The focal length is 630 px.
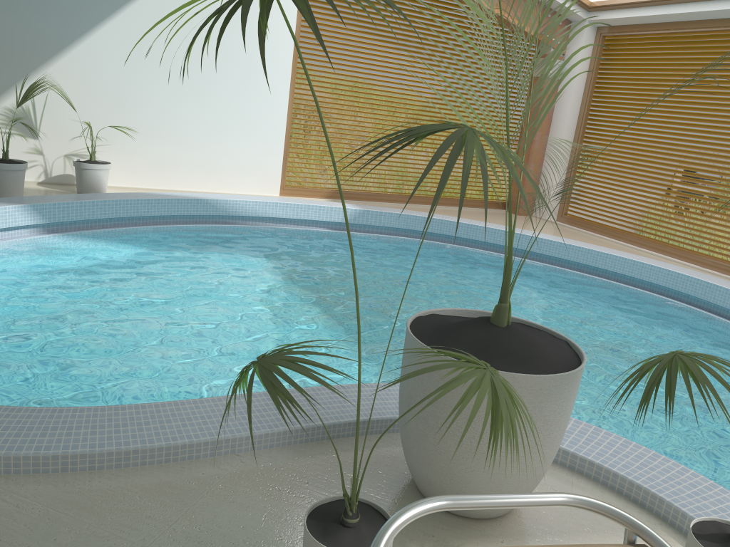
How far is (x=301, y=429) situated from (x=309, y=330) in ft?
6.87

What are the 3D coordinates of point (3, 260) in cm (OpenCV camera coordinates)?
(-307, -11, 538)

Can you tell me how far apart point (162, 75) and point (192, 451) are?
6.47 m

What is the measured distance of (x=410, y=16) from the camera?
31.0 feet

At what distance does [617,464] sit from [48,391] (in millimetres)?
2831

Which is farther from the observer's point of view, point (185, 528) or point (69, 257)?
point (69, 257)

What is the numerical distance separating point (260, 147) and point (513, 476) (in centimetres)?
711

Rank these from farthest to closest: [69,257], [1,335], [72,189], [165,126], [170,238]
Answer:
[165,126] > [72,189] > [170,238] > [69,257] > [1,335]

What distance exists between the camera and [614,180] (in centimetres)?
959

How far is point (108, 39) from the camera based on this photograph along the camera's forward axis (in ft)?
24.4

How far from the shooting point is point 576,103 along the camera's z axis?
981cm

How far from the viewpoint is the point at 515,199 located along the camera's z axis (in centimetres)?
1044

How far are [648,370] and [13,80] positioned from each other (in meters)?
7.57

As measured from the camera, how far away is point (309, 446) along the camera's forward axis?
2667mm

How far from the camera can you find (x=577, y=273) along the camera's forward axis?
25.8 ft

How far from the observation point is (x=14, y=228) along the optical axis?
609 centimetres

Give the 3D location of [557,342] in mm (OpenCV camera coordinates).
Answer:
(725, 261, 2376)

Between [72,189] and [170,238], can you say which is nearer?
[170,238]

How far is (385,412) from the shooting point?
9.44 feet

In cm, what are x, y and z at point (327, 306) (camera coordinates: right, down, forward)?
(-32, 28, 532)

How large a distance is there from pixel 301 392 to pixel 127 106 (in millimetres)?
7165

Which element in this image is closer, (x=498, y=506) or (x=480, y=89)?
(x=498, y=506)

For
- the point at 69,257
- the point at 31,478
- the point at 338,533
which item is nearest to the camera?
the point at 338,533
